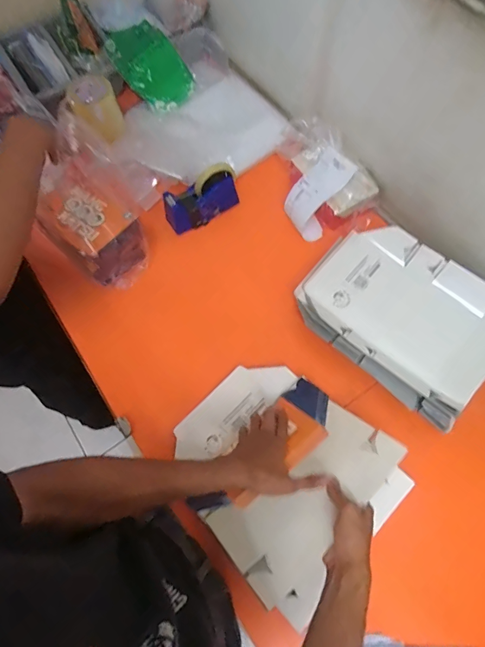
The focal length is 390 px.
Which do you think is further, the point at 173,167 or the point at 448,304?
the point at 173,167

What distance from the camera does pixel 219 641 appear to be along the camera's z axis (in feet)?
1.59

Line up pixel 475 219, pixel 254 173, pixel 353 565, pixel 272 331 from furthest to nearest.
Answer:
pixel 272 331 → pixel 254 173 → pixel 475 219 → pixel 353 565

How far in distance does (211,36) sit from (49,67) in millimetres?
445

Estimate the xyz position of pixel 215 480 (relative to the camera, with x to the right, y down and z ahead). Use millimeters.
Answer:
(-34, 195, 481)

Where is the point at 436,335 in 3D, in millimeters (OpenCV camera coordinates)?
(369, 23, 736)

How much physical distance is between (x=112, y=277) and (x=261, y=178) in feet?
1.30

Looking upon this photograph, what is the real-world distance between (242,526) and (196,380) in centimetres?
47.1

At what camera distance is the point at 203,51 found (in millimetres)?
1065

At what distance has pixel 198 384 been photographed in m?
1.01

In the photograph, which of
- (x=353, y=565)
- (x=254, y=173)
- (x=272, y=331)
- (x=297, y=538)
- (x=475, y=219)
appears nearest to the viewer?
(x=353, y=565)

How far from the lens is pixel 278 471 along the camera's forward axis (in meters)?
0.52

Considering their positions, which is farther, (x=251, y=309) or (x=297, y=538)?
(x=251, y=309)

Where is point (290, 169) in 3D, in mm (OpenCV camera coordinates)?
(108, -346, 867)

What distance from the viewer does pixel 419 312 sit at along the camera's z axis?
0.75 meters

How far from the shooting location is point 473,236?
74.3 cm

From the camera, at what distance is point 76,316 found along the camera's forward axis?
0.80m

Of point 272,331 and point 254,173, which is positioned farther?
point 272,331

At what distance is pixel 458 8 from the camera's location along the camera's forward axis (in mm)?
535

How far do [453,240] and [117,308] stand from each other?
71.4 centimetres

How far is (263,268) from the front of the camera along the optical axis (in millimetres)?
923

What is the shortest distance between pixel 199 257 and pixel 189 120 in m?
0.36

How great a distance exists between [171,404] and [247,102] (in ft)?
2.54
